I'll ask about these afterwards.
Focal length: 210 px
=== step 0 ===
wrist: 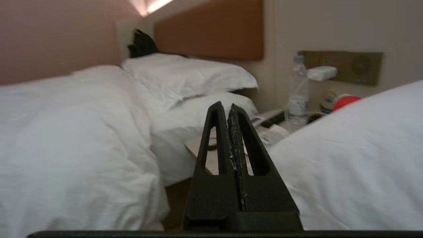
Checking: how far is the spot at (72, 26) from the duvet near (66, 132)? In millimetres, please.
Straight line: 2406 millimeters.

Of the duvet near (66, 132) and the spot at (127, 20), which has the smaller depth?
Pretty sure it's the duvet near (66, 132).

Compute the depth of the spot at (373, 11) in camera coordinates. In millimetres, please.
Looks like 536 millimeters.

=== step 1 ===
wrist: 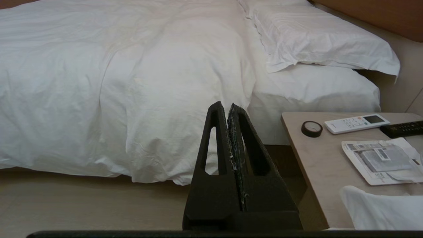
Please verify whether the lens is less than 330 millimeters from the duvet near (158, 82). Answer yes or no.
no

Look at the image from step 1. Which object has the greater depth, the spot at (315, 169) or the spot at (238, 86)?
The spot at (238, 86) is more distant.

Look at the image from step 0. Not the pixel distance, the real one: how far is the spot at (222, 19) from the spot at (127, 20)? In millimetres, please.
They're about 2077 millimeters apart.

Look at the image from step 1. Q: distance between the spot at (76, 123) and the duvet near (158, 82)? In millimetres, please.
It comes to 339 millimeters.

